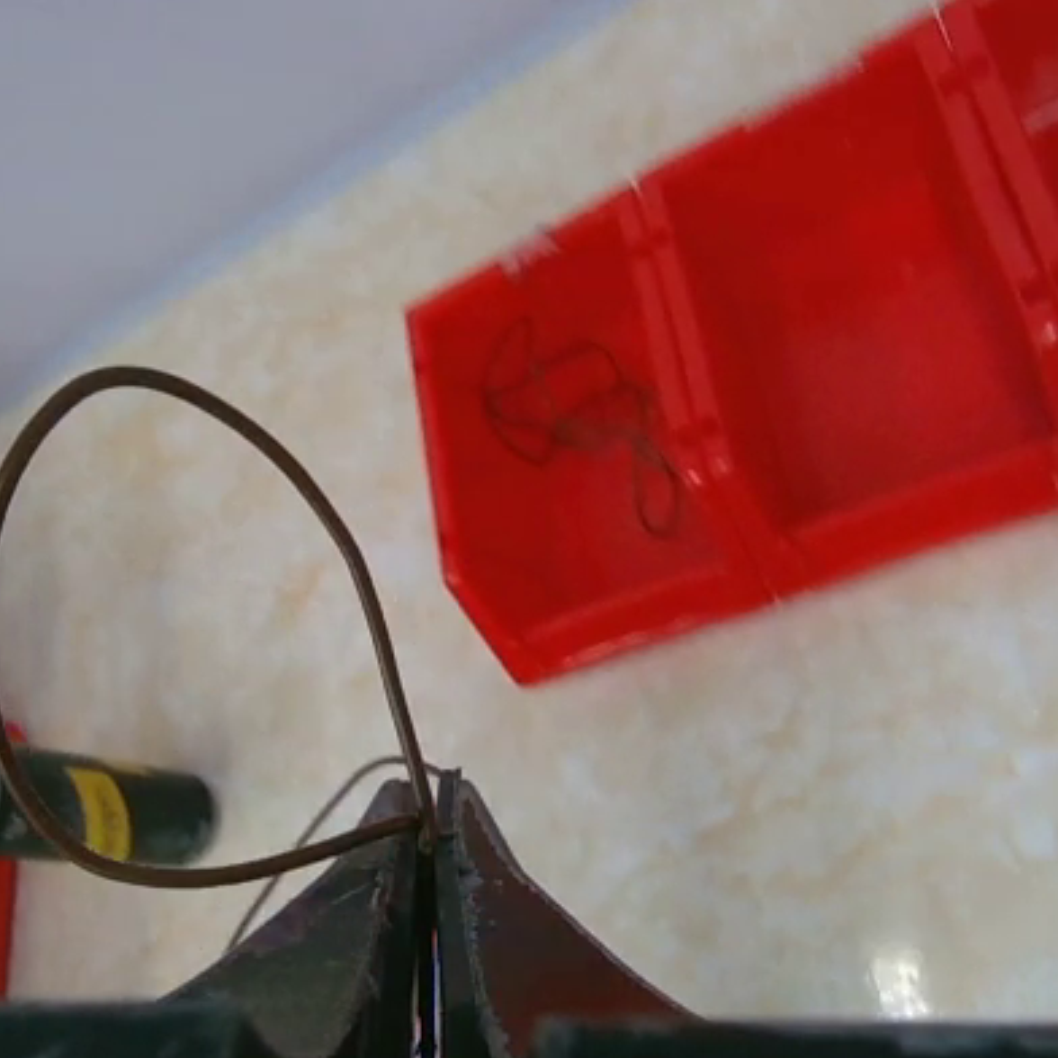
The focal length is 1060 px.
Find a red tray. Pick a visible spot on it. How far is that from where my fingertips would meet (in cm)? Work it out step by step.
Where the fingertips would meet: pixel (431, 798), depth ≈ 14.9 cm
Red tray: pixel (881, 368), depth ≈ 44.0 cm
Forward = object depth - fingertip depth = 44.0 - 14.9 = 29.1 cm
Right of the fingertips ≈ 18.0 cm
Down from the fingertips ≈ -14.0 cm
Distance = √(forward² + right² + down²) = √(29.1² + 18.0² + (-14.0)²) = 37.0 cm
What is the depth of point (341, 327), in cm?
63.1
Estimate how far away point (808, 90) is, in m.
0.394
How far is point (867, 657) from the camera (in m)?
0.422
